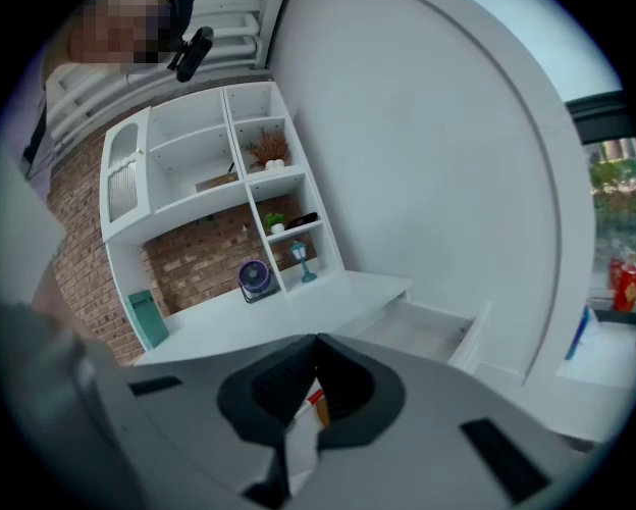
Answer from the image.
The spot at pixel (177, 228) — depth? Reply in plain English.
The camera is 689 mm from the spot at pixel (177, 228).
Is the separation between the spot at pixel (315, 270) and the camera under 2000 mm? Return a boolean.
True
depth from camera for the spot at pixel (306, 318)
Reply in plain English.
About 395 mm from the camera.
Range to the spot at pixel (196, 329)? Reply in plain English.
Close to 523 mm.
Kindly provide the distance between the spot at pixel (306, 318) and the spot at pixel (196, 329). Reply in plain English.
I'd say 533 mm.
